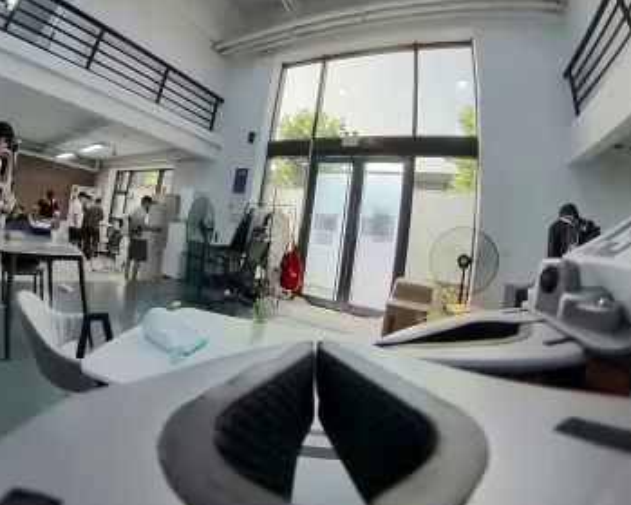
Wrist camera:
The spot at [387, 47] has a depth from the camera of 144.3 in.
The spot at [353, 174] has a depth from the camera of 156.8 in.
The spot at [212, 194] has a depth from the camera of 186.7 in.
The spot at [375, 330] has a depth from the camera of 132.9 in.
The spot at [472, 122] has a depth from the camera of 127.3 in.
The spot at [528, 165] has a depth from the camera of 105.5 in.
